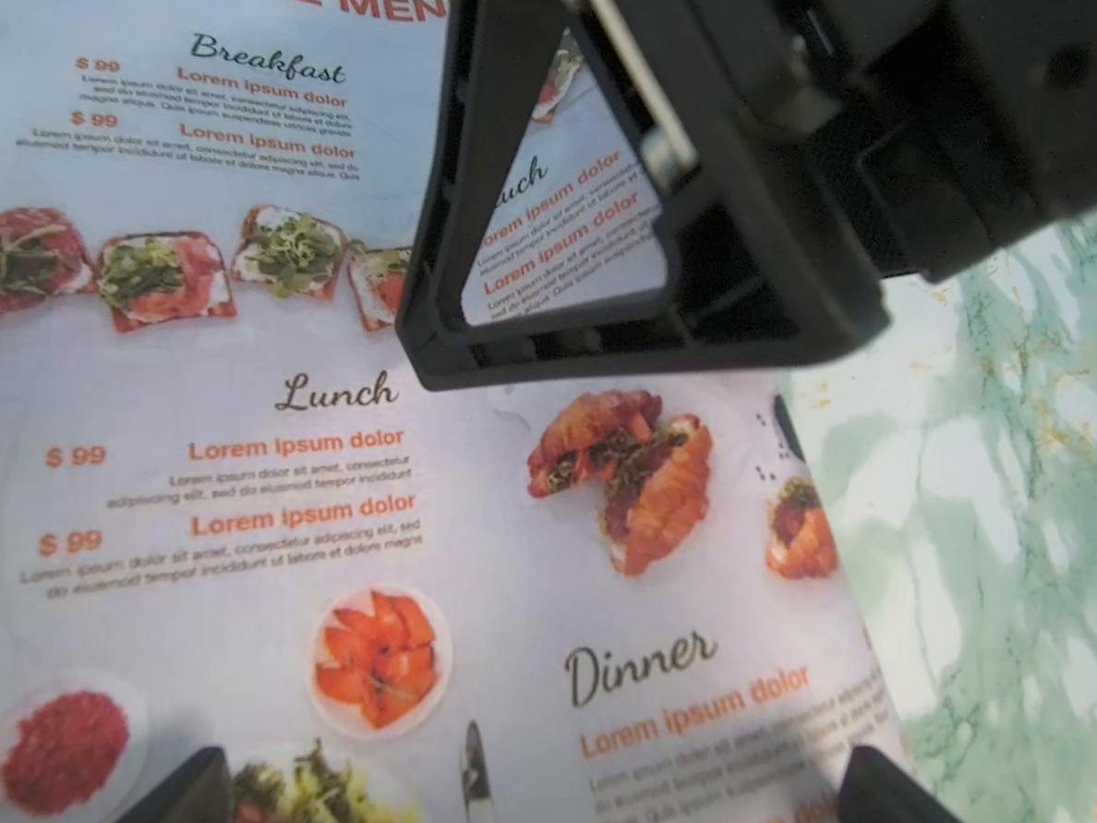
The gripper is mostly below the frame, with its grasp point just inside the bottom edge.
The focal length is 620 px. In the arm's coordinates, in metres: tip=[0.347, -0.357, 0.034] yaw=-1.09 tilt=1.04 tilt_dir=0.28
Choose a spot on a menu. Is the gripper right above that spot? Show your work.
Menu: at (491, 614)
Going straight down, the gripper lands at: (487, 786)
Gap right in the picture ~ 0.000 m
Gap up in the picture ~ 0.028 m
Picture right, in the arm's axes = (cos(yaw), sin(yaw)) = (cos(-1.09), sin(-1.09)) = (0.462, -0.887)
Picture up, in the arm's axes = (-sin(yaw), cos(yaw)) = (0.887, 0.462)
Move = gap right * picture right + gap up * picture up = 0.000 * (0.462, -0.887) + 0.028 * (0.887, 0.462) = (0.025, 0.013) m
New position = tip + move = (0.347, -0.357) + (0.025, 0.013) = (0.372, -0.344) m
Distance to move = sqrt(0.025**2 + 0.013**2) = 0.028 m
Lined up (within 0.02 m)? 0.028 >= 0.02, so no
